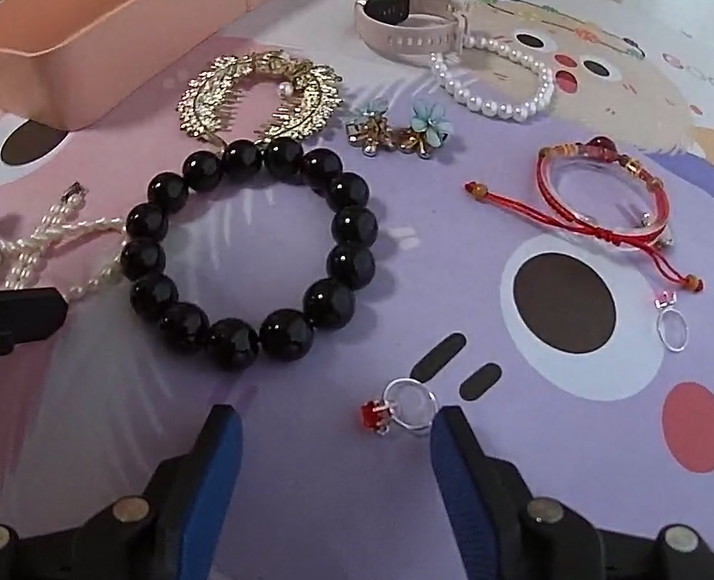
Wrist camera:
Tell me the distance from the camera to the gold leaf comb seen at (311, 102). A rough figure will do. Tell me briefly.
Estimated at 199mm.

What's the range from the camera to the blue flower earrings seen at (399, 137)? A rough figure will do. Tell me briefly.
Around 191mm.

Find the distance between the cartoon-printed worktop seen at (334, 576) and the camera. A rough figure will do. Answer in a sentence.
It's about 106mm away.

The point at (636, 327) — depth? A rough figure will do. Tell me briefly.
Somewhere near 151mm.

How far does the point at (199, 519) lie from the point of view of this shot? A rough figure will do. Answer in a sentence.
It's 73mm away.

